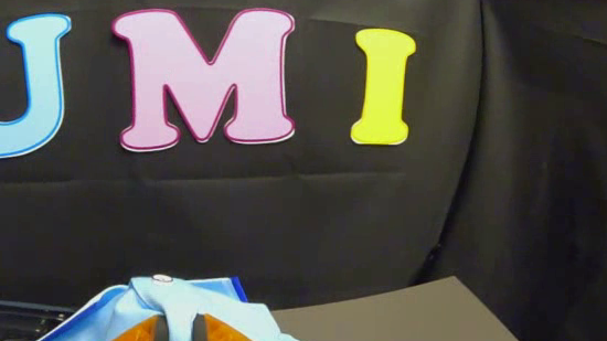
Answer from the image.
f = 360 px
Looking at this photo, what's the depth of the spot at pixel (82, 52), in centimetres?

About 65.6 cm.

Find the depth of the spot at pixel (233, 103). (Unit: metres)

0.863 m from the camera.

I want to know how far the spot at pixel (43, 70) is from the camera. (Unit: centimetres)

The spot at pixel (43, 70) sits about 62.6 cm away.

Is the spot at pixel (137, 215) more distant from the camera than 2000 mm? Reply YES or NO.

NO.

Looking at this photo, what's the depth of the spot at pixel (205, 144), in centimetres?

Roughly 87.5 cm from the viewpoint.

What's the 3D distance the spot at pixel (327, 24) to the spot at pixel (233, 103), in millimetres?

About 353 mm apart.

